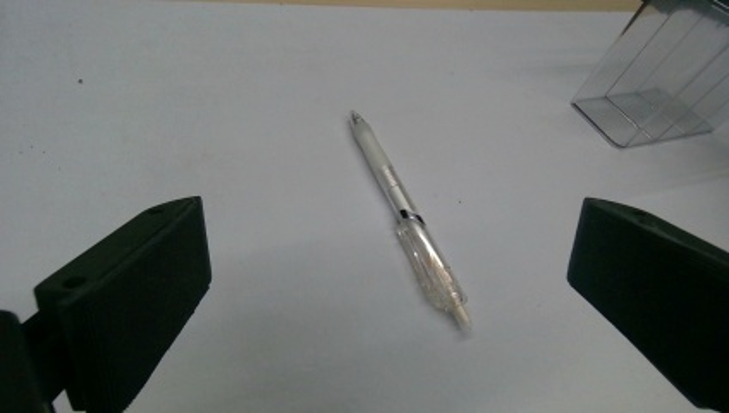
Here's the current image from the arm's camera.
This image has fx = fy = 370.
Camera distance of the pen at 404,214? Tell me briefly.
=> The pen at 404,214 sits 0.200 meters from the camera.
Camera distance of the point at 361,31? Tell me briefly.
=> The point at 361,31 sits 0.326 meters from the camera.
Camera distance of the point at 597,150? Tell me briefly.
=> The point at 597,150 sits 0.281 meters from the camera.
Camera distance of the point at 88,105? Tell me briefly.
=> The point at 88,105 sits 0.215 meters from the camera.
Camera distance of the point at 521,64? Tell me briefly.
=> The point at 521,64 sits 0.341 meters from the camera.
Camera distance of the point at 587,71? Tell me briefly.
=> The point at 587,71 sits 0.357 meters from the camera.
